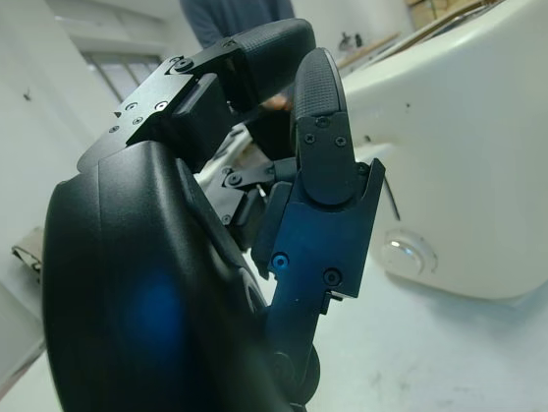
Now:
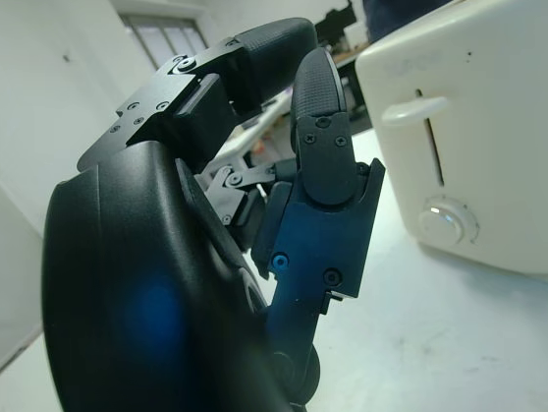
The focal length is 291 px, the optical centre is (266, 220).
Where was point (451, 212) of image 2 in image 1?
[410, 245]
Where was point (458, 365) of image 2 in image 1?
[433, 398]
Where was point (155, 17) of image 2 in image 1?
[119, 54]
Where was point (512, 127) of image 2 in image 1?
[454, 168]
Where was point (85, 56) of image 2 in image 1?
[47, 94]
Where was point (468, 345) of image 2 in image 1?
[441, 376]
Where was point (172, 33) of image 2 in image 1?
[137, 69]
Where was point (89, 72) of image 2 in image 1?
[51, 109]
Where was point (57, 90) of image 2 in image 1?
[17, 130]
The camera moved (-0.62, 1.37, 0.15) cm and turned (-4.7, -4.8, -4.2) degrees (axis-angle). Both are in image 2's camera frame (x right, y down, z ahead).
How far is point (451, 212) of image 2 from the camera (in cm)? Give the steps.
In image 1: (410, 245)
Lens distortion: small
Corrected for the turn = (410, 245) rotated by (4.7, 4.8, 4.2) degrees = (439, 233)
Shift in y = 233 - 212 = 21 px
Pixels from centre = 233 - 220 = 13 px
Depth = (focal length * move down - pixels from centre * move ahead) / shift = (291 * 1.37 - 13 * 0.15) / 21 = (398.67 - 1.95) / 21 = 396.72 / 21 = 18.9 cm
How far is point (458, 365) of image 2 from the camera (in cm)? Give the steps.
In image 1: (433, 398)
Lens distortion: small
Corrected for the turn = (433, 398) rotated by (4.7, 4.8, 4.2) degrees = (445, 387)
Shift in y = 387 - 365 = 22 px
Pixels from centre = 387 - 220 = 167 px
Depth = (focal length * move down - pixels from centre * move ahead) / shift = (291 * 1.37 - 167 * 0.15) / 22 = (398.67 - 25.05) / 22 = 373.62 / 22 = 17.0 cm
